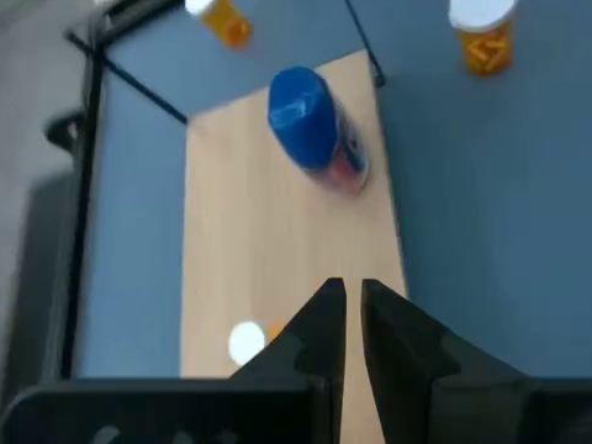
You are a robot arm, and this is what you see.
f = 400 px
Say the depth of point (169, 138). In inches, please. No need to be exact. Leave out the unit.
21
How far off is the blue bottle at (312, 117) from point (539, 264) (inches)? No need to be exact. Leave out the unit.
8
How far do you reckon point (583, 369) is from point (169, 138) (inches)? No need to be exact. Leave out the unit.
20
Which is further off, point (169, 173) or the blue bottle at (312, 117)?
point (169, 173)
For this image, determine the depth of point (371, 286). In inches, please. No need to be exact. Leave out the unit.
4
